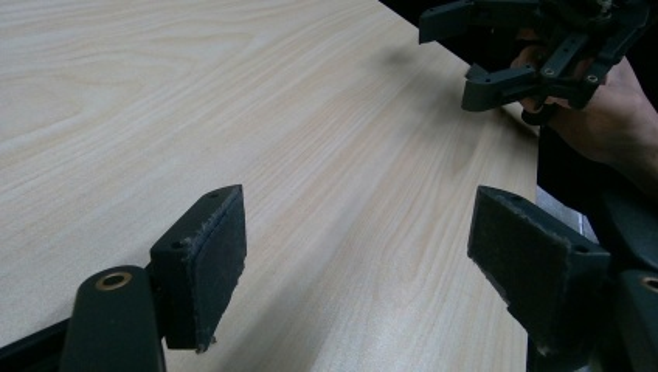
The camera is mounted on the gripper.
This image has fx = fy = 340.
the spot at pixel (81, 175) distance to camera: 5 inches
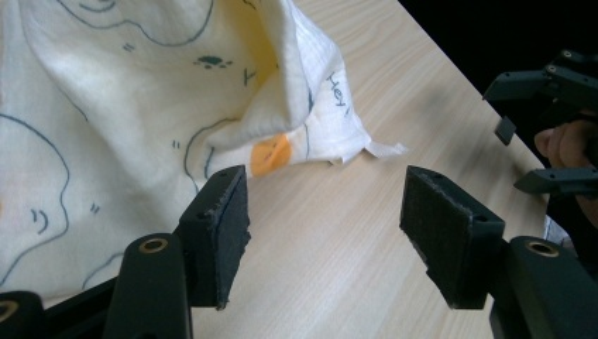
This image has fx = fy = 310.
the spot at pixel (413, 115) distance to camera: 11 inches
